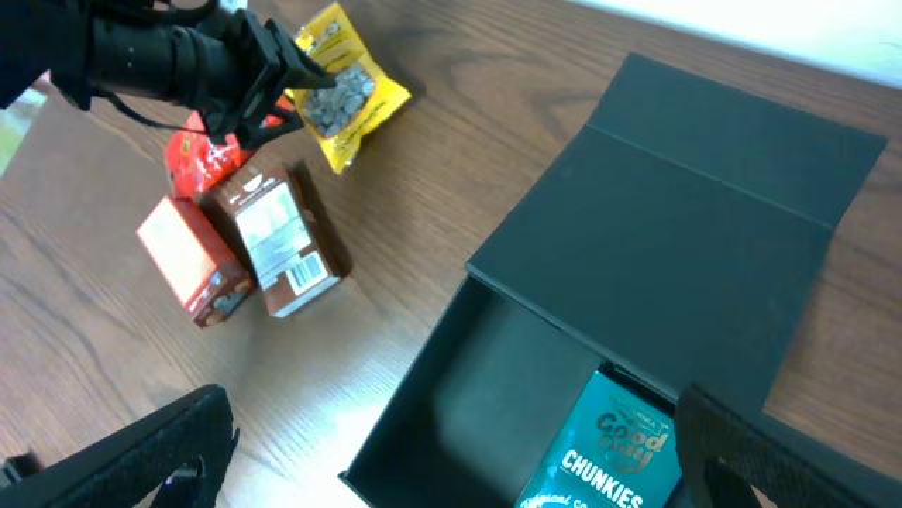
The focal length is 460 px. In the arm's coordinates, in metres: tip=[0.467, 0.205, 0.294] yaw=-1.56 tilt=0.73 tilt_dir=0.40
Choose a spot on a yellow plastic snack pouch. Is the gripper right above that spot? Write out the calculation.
Yellow plastic snack pouch: at (346, 110)
Where the gripper would land: (567, 379)
Offset right in the picture ≈ -0.201 m
Offset up in the picture ≈ 0.259 m
Picture right, in the arm's axes = (cos(yaw), sin(yaw)) = (cos(-1.56), sin(-1.56)) = (0.011, -1.000)
Picture up, in the arm's axes = (-sin(yaw), cos(yaw)) = (1.000, 0.011)
Move = offset right × picture right + offset up × picture up = -0.201 × (0.011, -1.000) + 0.259 × (1.000, 0.011) = (0.257, 0.204) m
Goal = tip + move = (0.467, 0.205) + (0.257, 0.204) = (0.724, 0.409) m
Distance to move = √(0.257² + 0.204²) = 0.328 m
Lined up (within 0.02 m)? 0.328 ≥ 0.02, so no
